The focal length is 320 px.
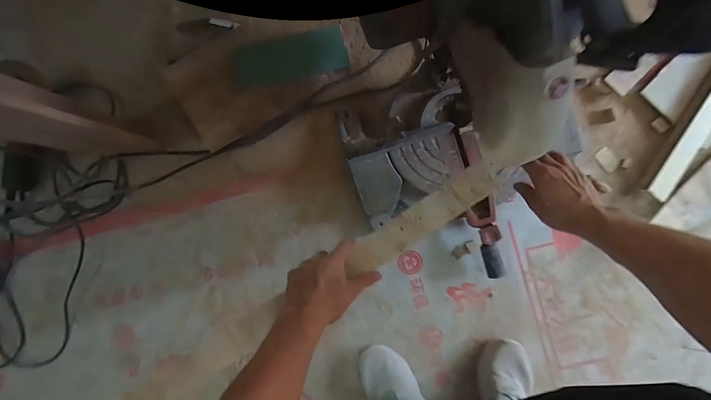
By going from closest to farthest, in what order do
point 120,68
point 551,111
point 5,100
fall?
1. point 5,100
2. point 551,111
3. point 120,68

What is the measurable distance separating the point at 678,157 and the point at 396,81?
0.572 metres

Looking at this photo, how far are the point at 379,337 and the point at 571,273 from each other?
43.1cm

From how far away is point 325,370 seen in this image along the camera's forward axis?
71.5cm

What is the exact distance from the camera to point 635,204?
0.648 m

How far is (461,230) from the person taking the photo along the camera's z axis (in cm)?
68.5

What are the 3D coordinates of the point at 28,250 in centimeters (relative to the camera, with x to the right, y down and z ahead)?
(-80.6, 12.5, 78.1)

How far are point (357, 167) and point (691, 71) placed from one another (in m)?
0.664

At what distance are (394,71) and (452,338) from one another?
599 mm

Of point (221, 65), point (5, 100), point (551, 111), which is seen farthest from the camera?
point (221, 65)

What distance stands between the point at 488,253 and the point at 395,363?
30.3 centimetres

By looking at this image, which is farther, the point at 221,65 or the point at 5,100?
the point at 221,65

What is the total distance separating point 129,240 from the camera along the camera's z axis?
0.754 m

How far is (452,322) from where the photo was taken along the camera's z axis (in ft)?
2.285

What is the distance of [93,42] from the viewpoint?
2.487 ft

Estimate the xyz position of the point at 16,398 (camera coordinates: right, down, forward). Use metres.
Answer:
(-0.829, 0.486, 0.776)

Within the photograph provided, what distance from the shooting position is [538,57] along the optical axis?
0.910 ft

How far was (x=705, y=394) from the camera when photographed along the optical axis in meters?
0.328

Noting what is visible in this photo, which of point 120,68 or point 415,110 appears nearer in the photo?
point 415,110

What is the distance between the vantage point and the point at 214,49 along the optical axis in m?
0.684

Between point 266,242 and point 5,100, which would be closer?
point 5,100

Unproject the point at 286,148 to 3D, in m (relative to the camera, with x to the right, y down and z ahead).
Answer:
(-0.156, -0.115, 0.711)

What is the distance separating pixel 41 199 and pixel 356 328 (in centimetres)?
86.9
